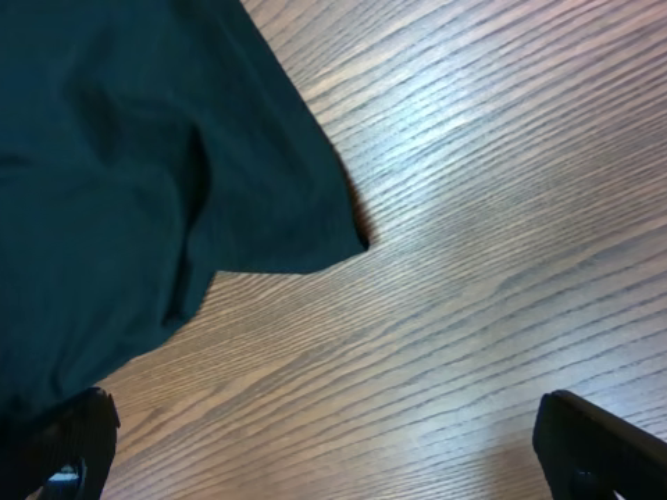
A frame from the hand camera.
- By how much does the camera's distance to pixel (273, 393) exceed its distance to pixel (630, 435)? Use cm.
- Around 27.4 cm, I think.
- How much deeper does pixel (38, 163) sit in the image than pixel (587, 54)? Use cm.
- Pixel (38, 163) is farther by 11.1 cm.
- Guess how far pixel (27, 90) is from the lens. Use cm.
- It's roughly 33.5 cm from the lens.
- What's the distance to pixel (361, 339) from the camera position? Use cm.
- Somewhere near 31.2 cm.
- Give the depth of pixel (513, 297) relative to the camera. Use cm.
- Looks like 27.4 cm.
- How far apart are pixel (513, 297) and pixel (361, 339) in real space, point to point? Use cm.
- That's roughly 10.2 cm.
- how far between pixel (587, 54) and pixel (630, 435)
Use cm.
- My estimate is 22.8 cm.
- Estimate, in the real 3D scene, the distance from pixel (27, 90) to pixel (273, 393). Use cm.
- I'd say 29.7 cm.
